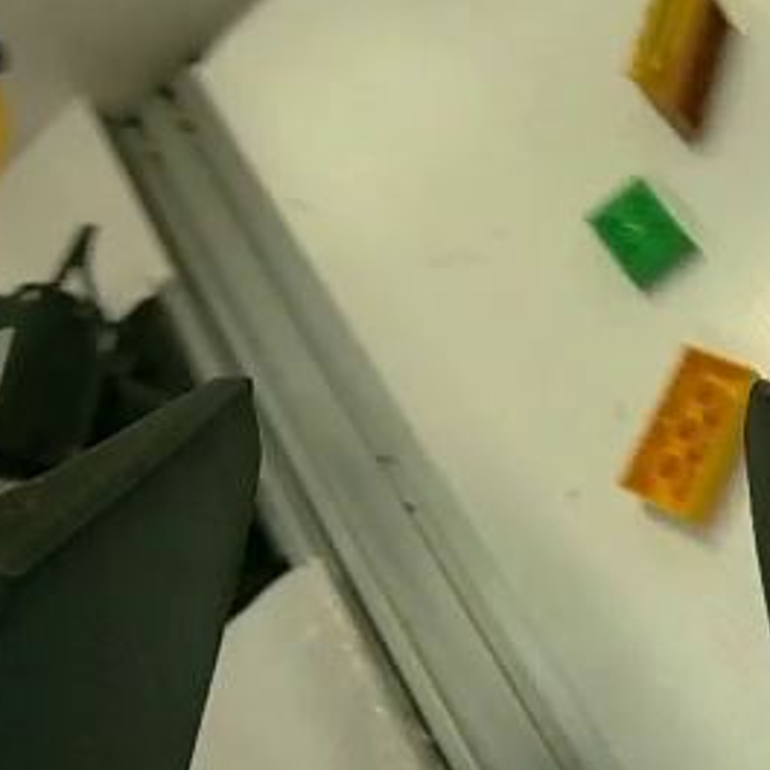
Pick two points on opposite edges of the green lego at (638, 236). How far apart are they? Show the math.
Physical size ≈ 3.1 cm
Opposite edges: (612, 258), (669, 212)
Apparent size = √((669 - 612)² + (258 - 212)²) = 73 px
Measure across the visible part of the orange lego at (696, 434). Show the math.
Physical size ≈ 6.4 cm
Opposite edges: (659, 509), (732, 363)
Apparent size = √((732 - 659)² + (509 - 363)²) = 163 px
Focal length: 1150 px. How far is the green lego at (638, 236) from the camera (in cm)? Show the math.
Distance from the camera = focal length · physical size / apparent size = 1150 · 3.1 / 73 = 48.8 cm
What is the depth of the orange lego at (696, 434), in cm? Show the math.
Distance from the camera = focal length · physical size / apparent size = 1150 · 6.4 / 163 = 45.2 cm
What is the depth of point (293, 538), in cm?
53.6
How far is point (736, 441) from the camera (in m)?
0.446
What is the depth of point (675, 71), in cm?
50.7
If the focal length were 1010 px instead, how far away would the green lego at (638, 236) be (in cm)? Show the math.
Distance from the camera = focal length · physical size / apparent size = 1010 · 3.1 / 73 = 42.9 cm
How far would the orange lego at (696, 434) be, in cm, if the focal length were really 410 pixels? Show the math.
Distance from the camera = focal length · physical size / apparent size = 410 · 6.4 / 163 = 16.1 cm
